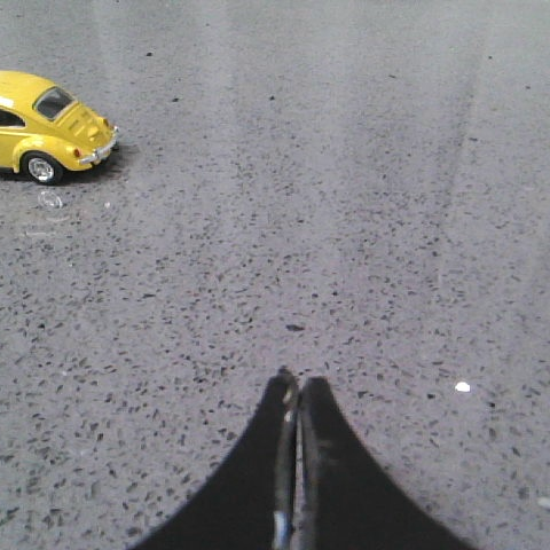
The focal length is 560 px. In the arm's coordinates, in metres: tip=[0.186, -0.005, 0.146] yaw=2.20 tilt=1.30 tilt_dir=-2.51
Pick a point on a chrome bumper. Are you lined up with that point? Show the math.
Chrome bumper: at (101, 154)
Going straight down, the gripper lands at: (302, 514)
Gap right in the image: about -0.090 m
Gap up in the image: about 0.171 m
Image right, in the arm's axes = (cos(yaw), sin(yaw)) = (cos(2.20), sin(2.20)) = (-0.589, 0.808)
Image up, in the arm's axes = (-sin(yaw), cos(yaw)) = (-0.808, -0.589)
Move = gap right * image right + gap up * image up = -0.090 * (-0.589, 0.808) + 0.171 * (-0.808, -0.589) = (-0.085, -0.173) m
Goal = tip + move = (0.186, -0.005) + (-0.085, -0.173) = (0.101, -0.178) m
Distance to move = sqrt((-0.085)^2 + (-0.173)^2) = 0.193 m
Lined up (within 0.02 m)? 0.193 >= 0.02, so no
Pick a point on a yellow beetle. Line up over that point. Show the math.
Yellow beetle: at (1, 119)
Going straight down, the gripper lands at: (302, 514)
Gap right in the image: about -0.128 m
Gap up in the image: about 0.167 m
Image right, in the arm's axes = (cos(yaw), sin(yaw)) = (cos(2.20), sin(2.20)) = (-0.589, 0.808)
Image up, in the arm's axes = (-sin(yaw), cos(yaw)) = (-0.808, -0.589)
Move = gap right * image right + gap up * image up = -0.128 * (-0.589, 0.808) + 0.167 * (-0.808, -0.589) = (-0.060, -0.202) m
Goal = tip + move = (0.186, -0.005) + (-0.060, -0.202) = (0.126, -0.207) m
Distance to move = sqrt((-0.060)^2 + (-0.202)^2) = 0.211 m
Lined up before the move (within 0.02 m)? 0.211 >= 0.02, so no
